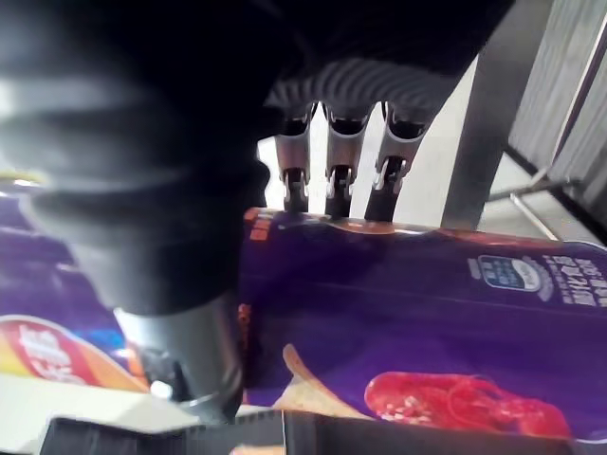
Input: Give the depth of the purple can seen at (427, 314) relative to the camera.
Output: Around 3.3 inches
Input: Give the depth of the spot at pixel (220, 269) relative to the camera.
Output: Around 2.4 inches
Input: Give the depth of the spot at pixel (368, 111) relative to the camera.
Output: Around 4.2 inches
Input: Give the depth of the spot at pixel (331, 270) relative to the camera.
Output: Around 3.6 inches
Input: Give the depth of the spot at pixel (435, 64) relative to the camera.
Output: Around 2.5 inches
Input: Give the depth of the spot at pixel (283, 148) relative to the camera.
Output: Around 5.0 inches
